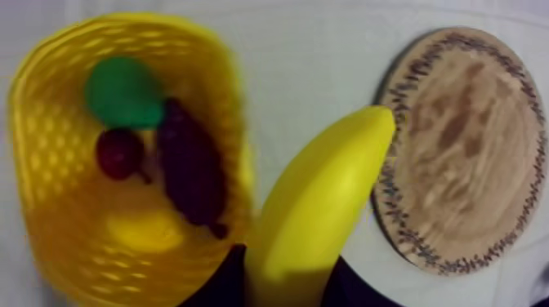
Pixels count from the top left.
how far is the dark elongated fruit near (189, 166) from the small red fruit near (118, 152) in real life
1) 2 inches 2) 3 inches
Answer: 2) 3 inches
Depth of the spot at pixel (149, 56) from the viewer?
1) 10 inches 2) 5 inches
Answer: 1) 10 inches
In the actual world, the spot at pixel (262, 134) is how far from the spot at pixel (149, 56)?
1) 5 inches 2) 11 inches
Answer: 1) 5 inches
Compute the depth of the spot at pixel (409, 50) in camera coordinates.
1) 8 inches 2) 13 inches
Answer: 2) 13 inches
